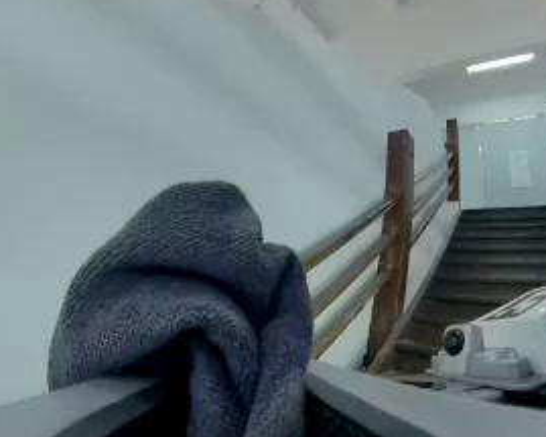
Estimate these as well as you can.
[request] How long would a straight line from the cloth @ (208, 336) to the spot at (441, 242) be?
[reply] 284.5 centimeters
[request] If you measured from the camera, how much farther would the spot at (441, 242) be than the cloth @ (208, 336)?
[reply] 241.9 centimeters
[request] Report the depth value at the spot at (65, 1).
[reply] 53.9 centimeters
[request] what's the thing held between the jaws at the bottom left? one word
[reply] cloth
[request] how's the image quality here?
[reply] it's a bit soft and grainy, with fine detail lost in the background.
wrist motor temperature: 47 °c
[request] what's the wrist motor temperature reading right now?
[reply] 47 °c
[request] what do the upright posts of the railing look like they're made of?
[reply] dark brown wood
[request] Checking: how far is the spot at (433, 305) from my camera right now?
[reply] 176.6 centimeters
